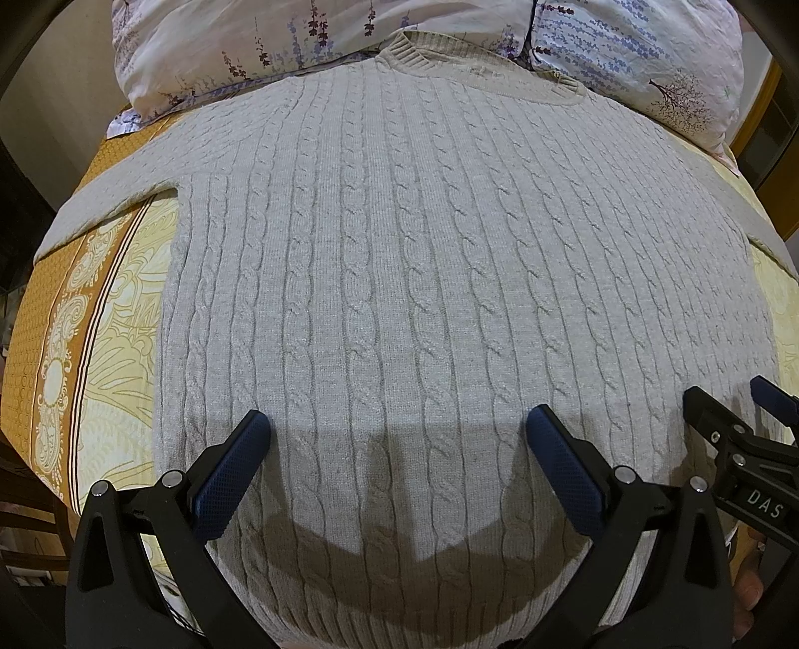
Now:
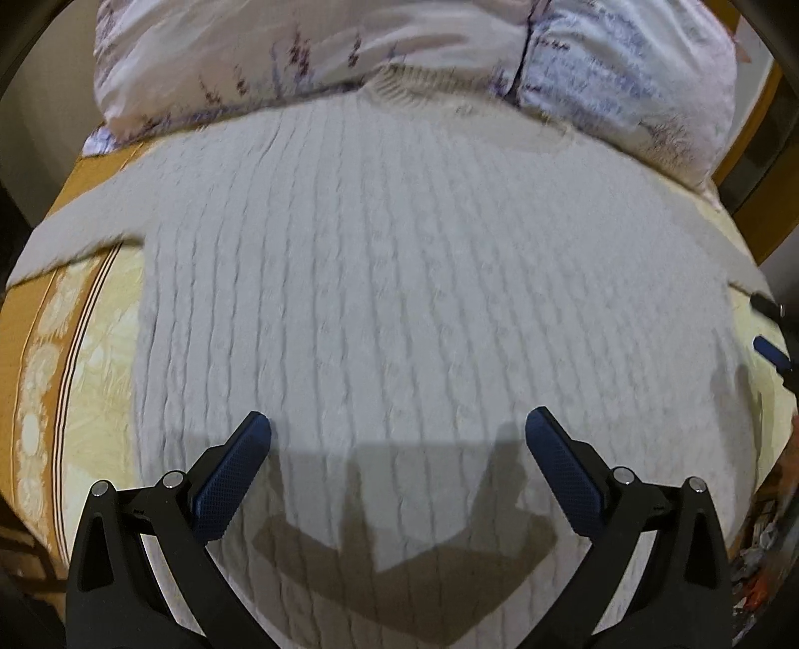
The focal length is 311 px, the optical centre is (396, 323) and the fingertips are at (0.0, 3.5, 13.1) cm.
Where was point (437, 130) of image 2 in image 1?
[453, 86]
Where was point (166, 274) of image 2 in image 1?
[198, 213]
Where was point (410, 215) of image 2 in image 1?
[431, 160]
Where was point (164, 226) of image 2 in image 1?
[195, 174]
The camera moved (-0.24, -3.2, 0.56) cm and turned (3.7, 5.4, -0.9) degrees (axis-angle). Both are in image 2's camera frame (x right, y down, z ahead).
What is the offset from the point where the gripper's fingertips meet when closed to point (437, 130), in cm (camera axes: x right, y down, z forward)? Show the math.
Same point in image 1: (453, 86)
Lens distortion: too large to triangulate
Depth by eye: about 23.5 cm
Right of the camera: about 3.6 cm
Down from the camera: about -17.2 cm
Offset = (right, down, depth) - fingertips = (3.6, -17.2, 23.5) - (0.0, 3.5, 13.1) = (3.6, -20.7, 10.4) cm
Between the fingers? no
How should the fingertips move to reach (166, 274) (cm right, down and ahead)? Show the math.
Same point in image 1: (198, 213)
Lens distortion: too large to triangulate
Depth by eye: about 14.2 cm
Right of the camera: about -13.4 cm
Down from the camera: about -2.8 cm
Offset = (right, down, depth) - fingertips = (-13.4, -2.8, 14.2) - (0.0, 3.5, 13.1) = (-13.4, -6.3, 1.1) cm
Between the fingers? no
